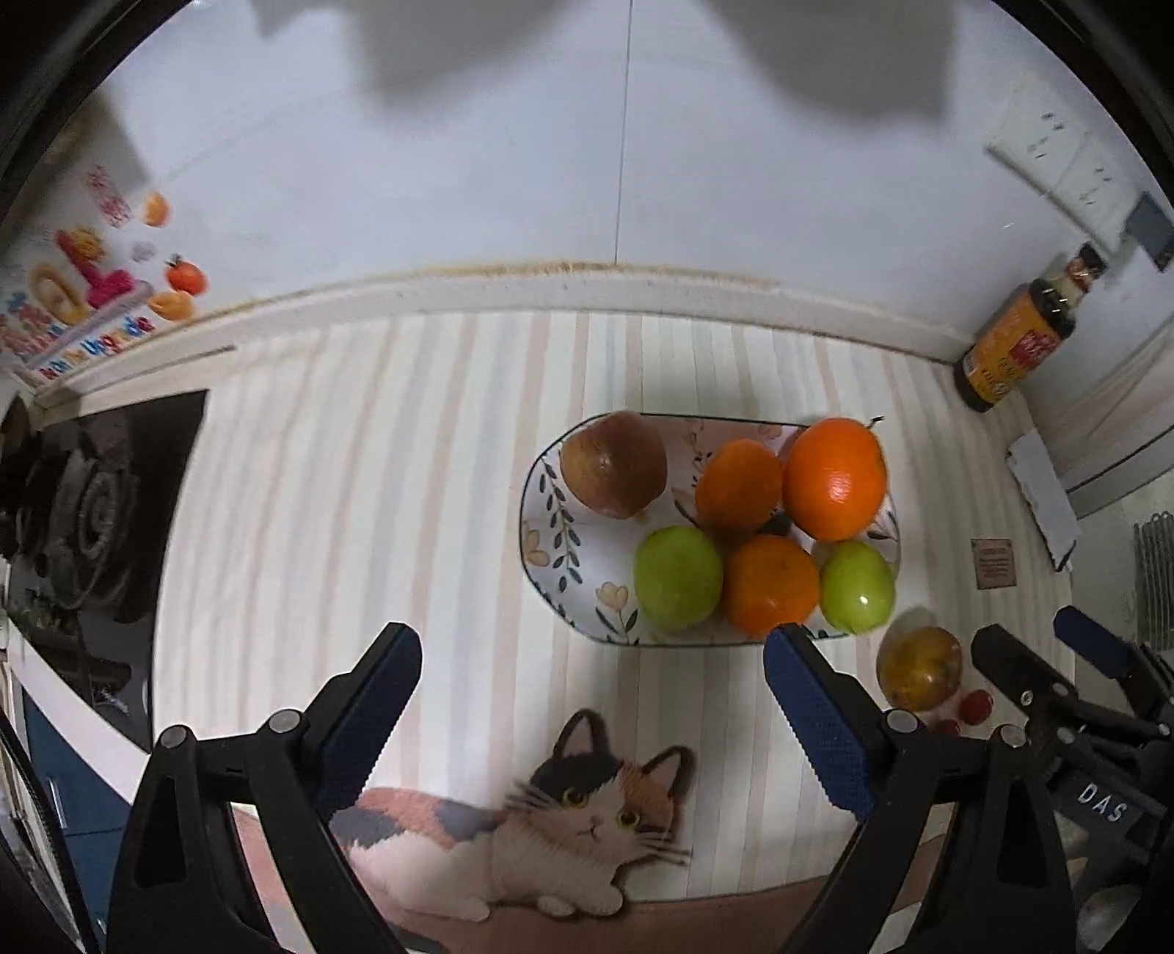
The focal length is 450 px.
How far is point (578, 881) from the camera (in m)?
0.223
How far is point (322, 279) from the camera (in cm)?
33.1
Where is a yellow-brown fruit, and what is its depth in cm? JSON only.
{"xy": [918, 666], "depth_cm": 22.7}
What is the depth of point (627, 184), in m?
0.261
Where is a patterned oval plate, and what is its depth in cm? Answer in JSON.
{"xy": [547, 529], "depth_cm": 29.2}
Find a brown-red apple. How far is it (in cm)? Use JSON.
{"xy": [613, 464], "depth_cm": 25.5}
